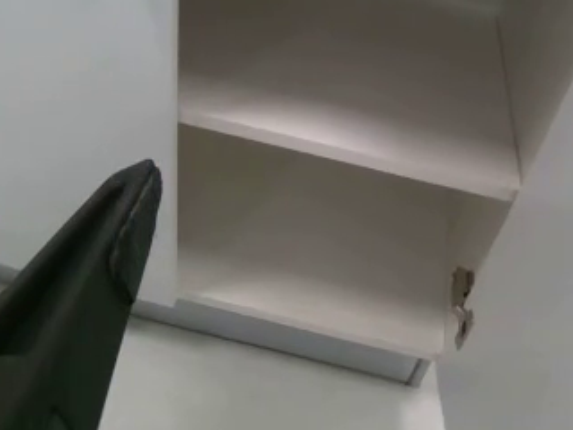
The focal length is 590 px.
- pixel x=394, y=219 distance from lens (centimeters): 92
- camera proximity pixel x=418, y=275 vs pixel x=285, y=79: pixel x=285, y=79
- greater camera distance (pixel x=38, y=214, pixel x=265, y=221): pixel x=265, y=221
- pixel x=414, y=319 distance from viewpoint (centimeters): 80
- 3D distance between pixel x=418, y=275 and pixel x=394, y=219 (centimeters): 11
